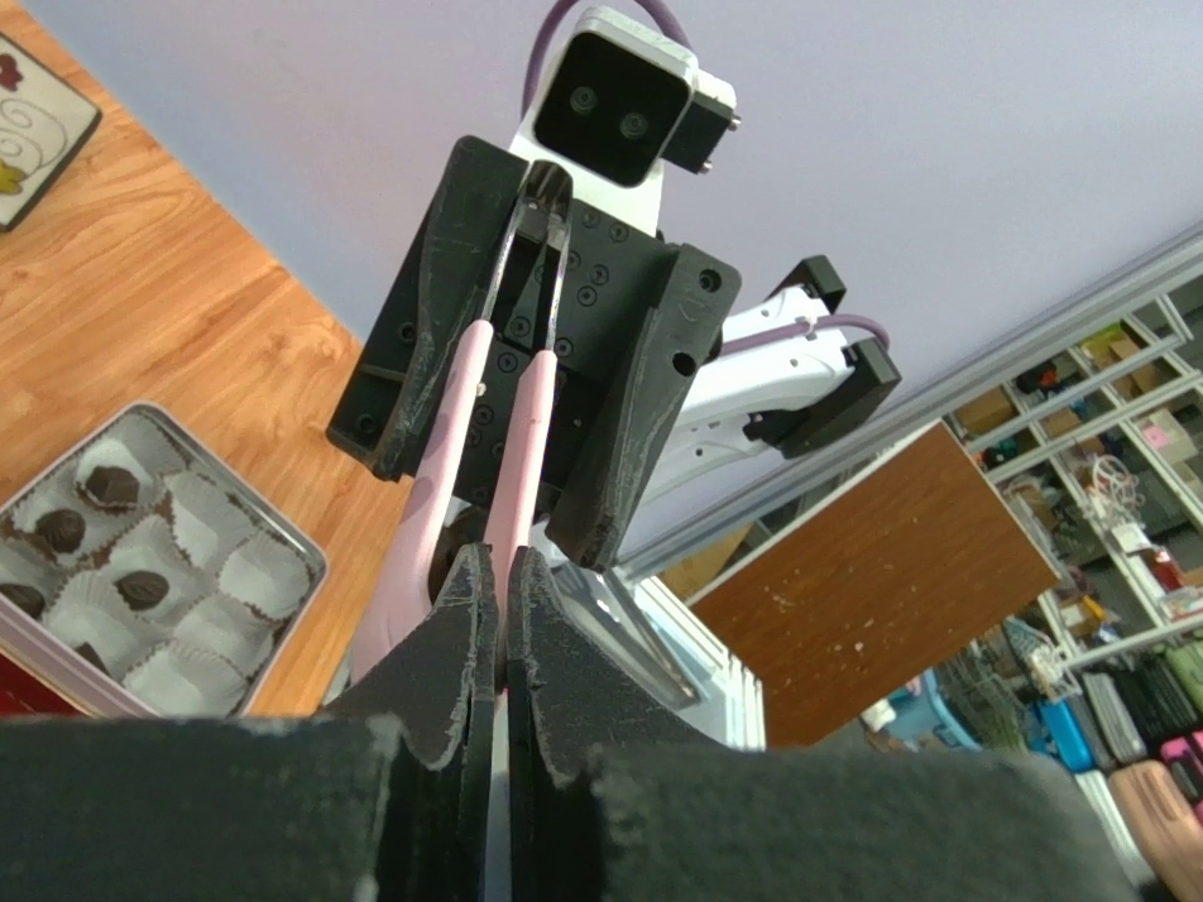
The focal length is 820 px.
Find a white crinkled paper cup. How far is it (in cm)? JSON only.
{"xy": [254, 569], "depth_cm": 58.4}
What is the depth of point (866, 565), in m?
2.471
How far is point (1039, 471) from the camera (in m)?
4.356
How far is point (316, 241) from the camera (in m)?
0.864
